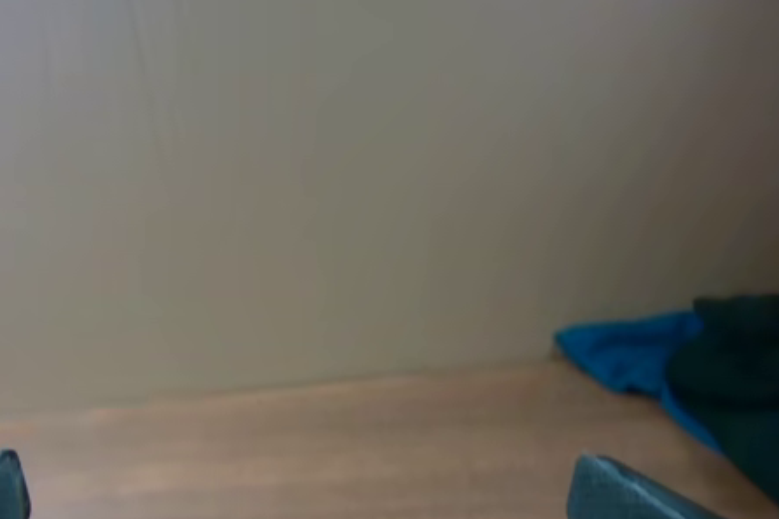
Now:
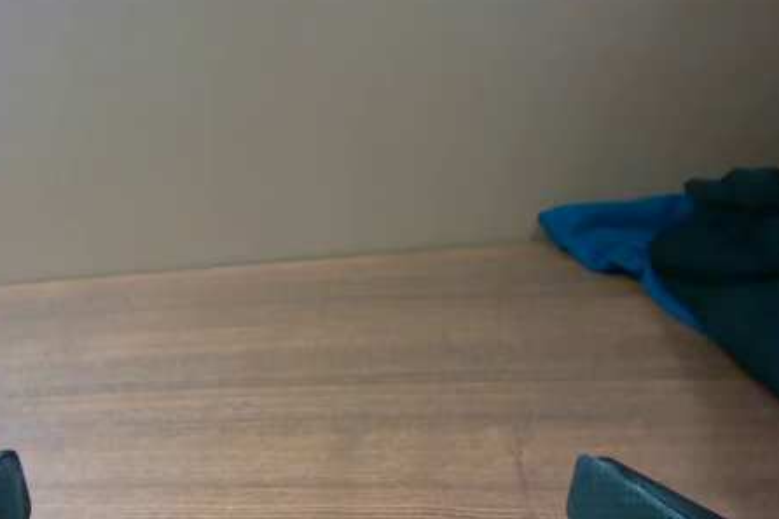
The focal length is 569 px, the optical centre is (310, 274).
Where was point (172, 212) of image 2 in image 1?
[202, 341]
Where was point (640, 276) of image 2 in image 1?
[659, 398]
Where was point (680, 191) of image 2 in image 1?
[689, 308]
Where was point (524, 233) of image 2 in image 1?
[541, 352]
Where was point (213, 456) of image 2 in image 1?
out of view
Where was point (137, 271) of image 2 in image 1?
[168, 398]
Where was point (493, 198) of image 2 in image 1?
[508, 320]
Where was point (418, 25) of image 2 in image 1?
[426, 169]
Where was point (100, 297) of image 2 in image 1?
[133, 425]
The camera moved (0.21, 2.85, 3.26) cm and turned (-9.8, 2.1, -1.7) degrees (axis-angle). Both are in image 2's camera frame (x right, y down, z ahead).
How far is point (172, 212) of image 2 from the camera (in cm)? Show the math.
In image 1: (202, 341)
Lens distortion: small
Corrected for the turn = (202, 341) rotated by (9.8, -2.1, 1.7) degrees = (180, 240)
Shift in y = 240 - 212 = 28 px
Pixels from centre = 240 - 274 = -34 px
Depth = (focal length * move down - pixels from centre * move ahead) / shift = (569 * 2.85 - (-34) * 3.26) / 28 = (1621.65 - (-110.84)) / 28 = 1732.49 / 28 = 61.9 cm
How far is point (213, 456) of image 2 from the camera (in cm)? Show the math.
In image 1: out of view, so can't triangulate
Estimated depth ~ 37.3 cm
